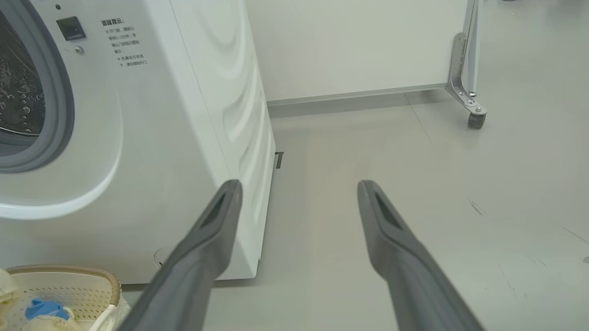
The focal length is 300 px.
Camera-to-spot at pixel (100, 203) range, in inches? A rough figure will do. 16
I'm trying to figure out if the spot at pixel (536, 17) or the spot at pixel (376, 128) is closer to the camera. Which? spot at pixel (376, 128)
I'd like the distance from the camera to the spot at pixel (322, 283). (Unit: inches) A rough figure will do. 21
